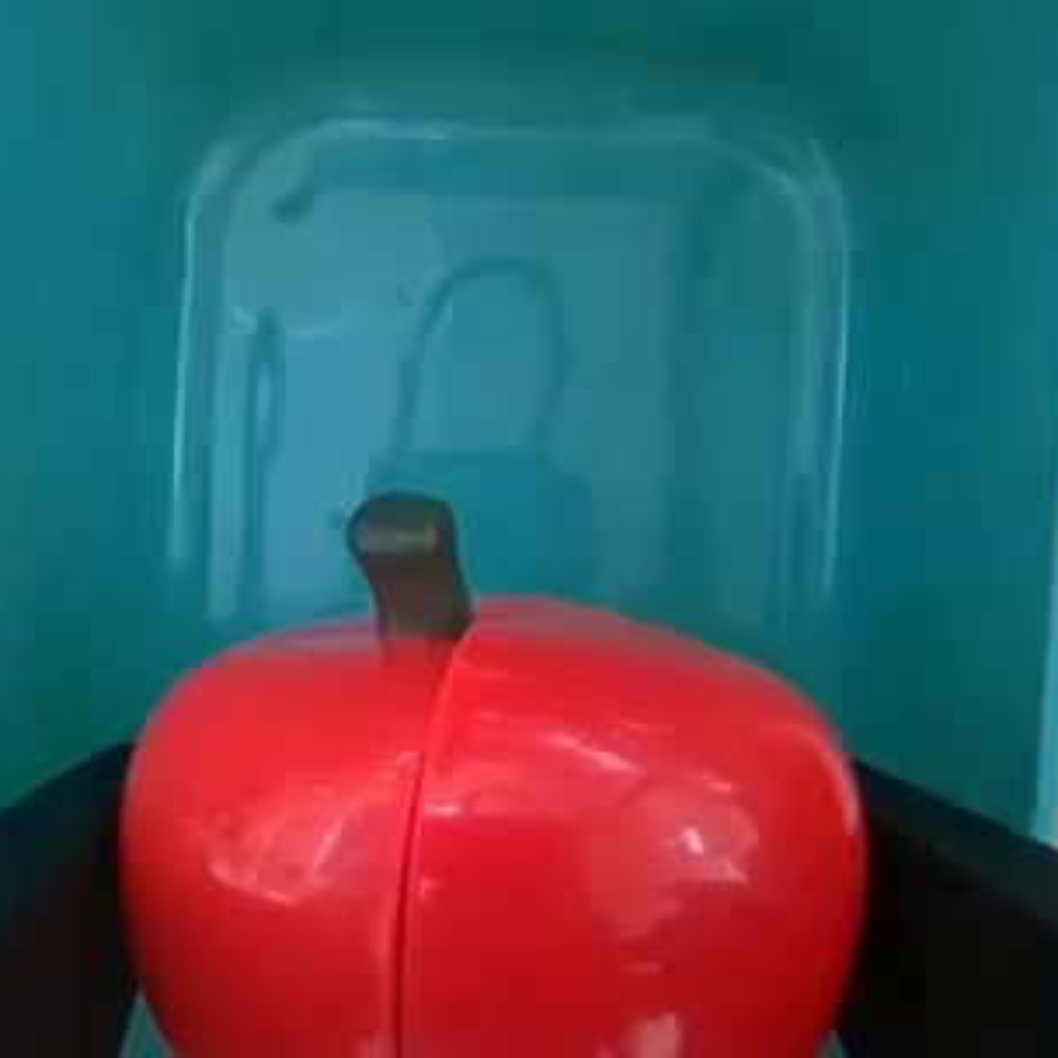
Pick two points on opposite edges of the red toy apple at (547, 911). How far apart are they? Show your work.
Physical span ≈ 5.1 cm
Opposite edges: (127, 911), (861, 911)
Span in the image = 861 - 127 = 734 px
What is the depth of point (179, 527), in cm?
13.7
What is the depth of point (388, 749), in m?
0.07
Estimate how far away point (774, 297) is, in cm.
13.2
